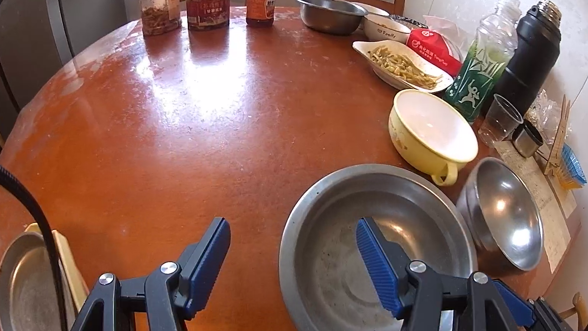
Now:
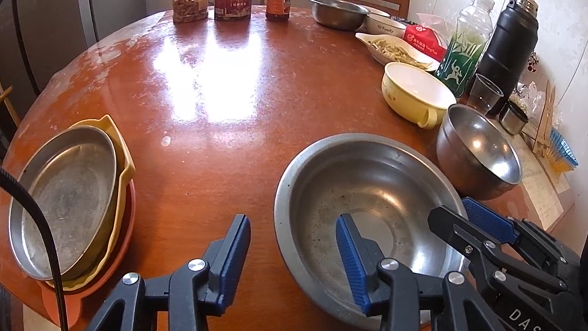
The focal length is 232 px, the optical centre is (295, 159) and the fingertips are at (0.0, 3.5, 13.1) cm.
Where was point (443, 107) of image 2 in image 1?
[465, 159]
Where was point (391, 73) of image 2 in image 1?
[401, 110]
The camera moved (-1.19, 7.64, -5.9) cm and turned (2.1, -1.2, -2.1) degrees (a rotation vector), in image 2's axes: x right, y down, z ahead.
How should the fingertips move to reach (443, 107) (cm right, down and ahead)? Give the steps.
Same point in image 1: (465, 159)
Lens distortion: too large to triangulate
Estimated depth: about 23.8 cm
Right of the camera: about 18.2 cm
Down from the camera: about -6.4 cm
Offset = (right, down, depth) - fingertips = (18.2, -6.4, 23.8) - (0.0, 3.5, 13.1) = (18.2, -9.9, 10.7) cm
Would closing now pinch that exact spot? no
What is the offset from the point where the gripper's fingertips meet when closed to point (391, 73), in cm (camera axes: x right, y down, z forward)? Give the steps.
Same point in image 1: (401, 110)
Lens distortion: too large to triangulate
Estimated depth: about 29.3 cm
Right of the camera: about 13.7 cm
Down from the camera: about -12.2 cm
Offset = (right, down, depth) - fingertips = (13.7, -12.2, 29.3) - (0.0, 3.5, 13.1) = (13.7, -15.7, 16.2) cm
Would closing now pinch that exact spot? no
